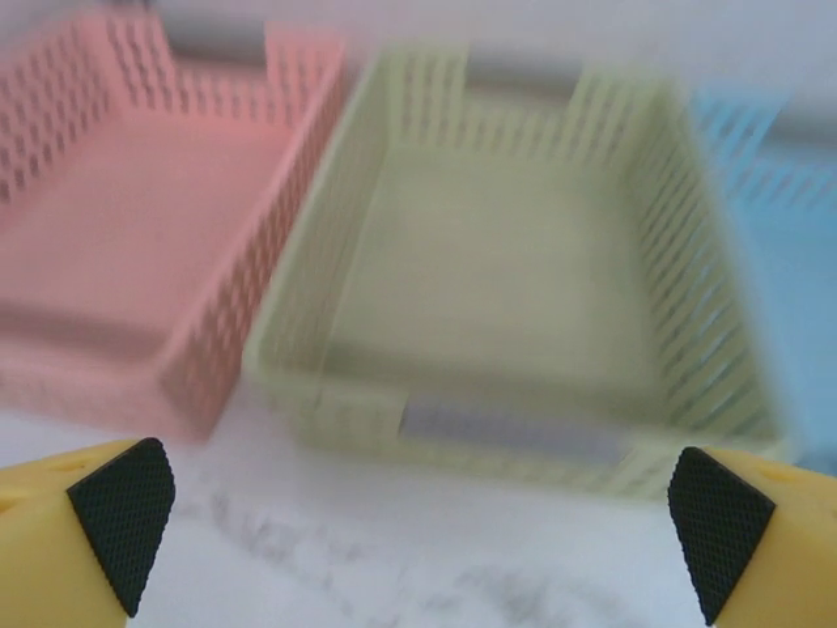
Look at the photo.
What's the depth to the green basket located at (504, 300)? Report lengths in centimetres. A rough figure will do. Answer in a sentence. The green basket located at (504, 300) lies at roughly 33 centimetres from the camera.
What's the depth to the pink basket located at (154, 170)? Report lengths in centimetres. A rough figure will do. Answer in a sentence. The pink basket located at (154, 170) lies at roughly 39 centimetres from the camera.
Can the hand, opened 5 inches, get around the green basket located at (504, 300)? No
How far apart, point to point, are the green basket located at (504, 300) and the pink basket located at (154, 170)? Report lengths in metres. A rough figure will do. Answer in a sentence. Measured point to point, the green basket located at (504, 300) and the pink basket located at (154, 170) are 0.28 metres apart.
